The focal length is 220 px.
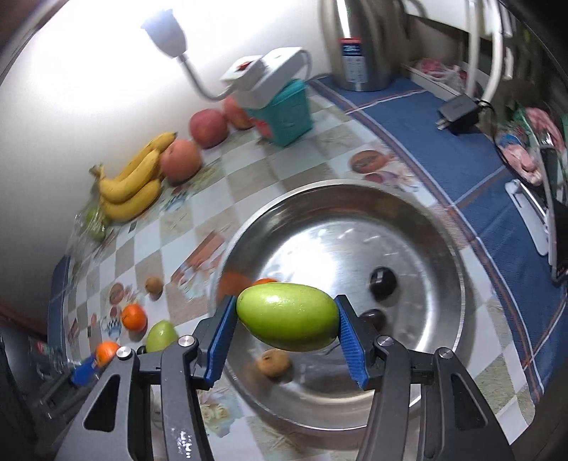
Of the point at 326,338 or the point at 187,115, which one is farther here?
the point at 187,115

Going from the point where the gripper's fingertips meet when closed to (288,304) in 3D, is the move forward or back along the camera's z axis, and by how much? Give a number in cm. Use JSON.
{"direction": "back", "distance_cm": 2.9}

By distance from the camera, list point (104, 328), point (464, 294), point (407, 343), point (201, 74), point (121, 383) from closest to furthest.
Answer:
point (121, 383)
point (464, 294)
point (407, 343)
point (104, 328)
point (201, 74)

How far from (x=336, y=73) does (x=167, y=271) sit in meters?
0.464

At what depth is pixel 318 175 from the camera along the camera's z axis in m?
0.260

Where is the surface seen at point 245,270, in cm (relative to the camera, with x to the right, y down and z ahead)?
(-3.8, 2.7, 22.0)

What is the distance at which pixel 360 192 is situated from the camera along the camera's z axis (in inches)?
7.95

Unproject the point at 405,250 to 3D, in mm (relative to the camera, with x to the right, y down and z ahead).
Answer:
(120, 6, 189)

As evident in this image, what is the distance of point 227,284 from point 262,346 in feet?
0.229

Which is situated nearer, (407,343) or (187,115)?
(407,343)

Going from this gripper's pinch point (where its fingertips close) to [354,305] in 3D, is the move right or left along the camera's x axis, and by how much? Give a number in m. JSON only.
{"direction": "right", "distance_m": 0.065}

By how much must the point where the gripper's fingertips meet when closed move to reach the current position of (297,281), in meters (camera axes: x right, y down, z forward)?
(0.013, 0.000, 0.085)

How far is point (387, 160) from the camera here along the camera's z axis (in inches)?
9.45

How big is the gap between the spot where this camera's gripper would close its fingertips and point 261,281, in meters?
0.068

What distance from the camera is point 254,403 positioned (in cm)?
14.4

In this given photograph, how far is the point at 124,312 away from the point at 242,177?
255mm

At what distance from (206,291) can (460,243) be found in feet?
0.949

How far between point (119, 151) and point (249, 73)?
361 millimetres

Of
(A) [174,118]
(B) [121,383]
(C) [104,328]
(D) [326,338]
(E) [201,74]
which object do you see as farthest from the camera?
(A) [174,118]

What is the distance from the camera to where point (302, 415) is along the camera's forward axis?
138mm

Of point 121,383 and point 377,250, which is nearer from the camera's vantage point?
point 121,383

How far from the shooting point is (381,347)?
0.072 m

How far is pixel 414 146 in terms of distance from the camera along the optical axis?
0.238m

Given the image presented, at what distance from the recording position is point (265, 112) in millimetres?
243

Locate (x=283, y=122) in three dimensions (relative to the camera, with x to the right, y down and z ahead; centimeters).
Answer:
(0.1, -16.6, 26.5)

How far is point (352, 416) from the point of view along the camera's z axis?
0.426 ft

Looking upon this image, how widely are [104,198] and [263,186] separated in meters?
0.347
